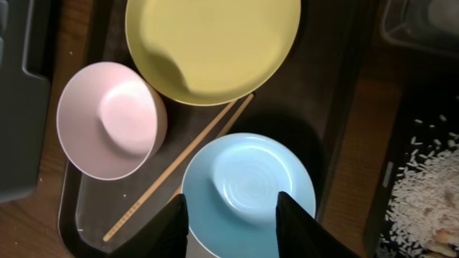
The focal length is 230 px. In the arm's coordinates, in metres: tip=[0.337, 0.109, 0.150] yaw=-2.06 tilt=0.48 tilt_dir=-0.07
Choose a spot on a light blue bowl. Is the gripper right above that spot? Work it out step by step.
Light blue bowl: at (244, 168)
Where the gripper would land: (258, 162)
Offset right in the picture ≈ -0.015 m
Offset up in the picture ≈ -0.007 m
Picture right, in the arm's axes = (cos(yaw), sin(yaw)) = (cos(-2.06), sin(-2.06)) = (-0.470, -0.883)
Picture up, in the arm's axes = (-sin(yaw), cos(yaw)) = (0.883, -0.470)
Move = offset right * picture right + offset up * picture up = -0.015 * (-0.470, -0.883) + (-0.007) * (0.883, -0.470) = (0.001, 0.017) m
New position = tip + move = (0.337, 0.109) + (0.001, 0.017) = (0.338, 0.126) m
Distance to move = sqrt(0.001^2 + 0.017^2) = 0.017 m
Lined up (within 0.02 m)? 0.017 < 0.02, so yes
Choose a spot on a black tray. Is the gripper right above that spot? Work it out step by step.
Black tray: at (297, 110)
Where the gripper would land: (258, 162)
Offset right in the picture ≈ 0.039 m
Offset up in the picture ≈ 0.055 m
Picture right, in the arm's axes = (cos(yaw), sin(yaw)) = (cos(-2.06), sin(-2.06)) = (-0.470, -0.883)
Picture up, in the arm's axes = (-sin(yaw), cos(yaw)) = (0.883, -0.470)
Move = offset right * picture right + offset up * picture up = 0.039 * (-0.470, -0.883) + 0.055 * (0.883, -0.470) = (0.030, -0.060) m
New position = tip + move = (0.337, 0.109) + (0.030, -0.060) = (0.367, 0.049) m
Distance to move = sqrt(0.030^2 + (-0.060)^2) = 0.067 m
Lined up (within 0.02 m)? 0.067 >= 0.02, so no
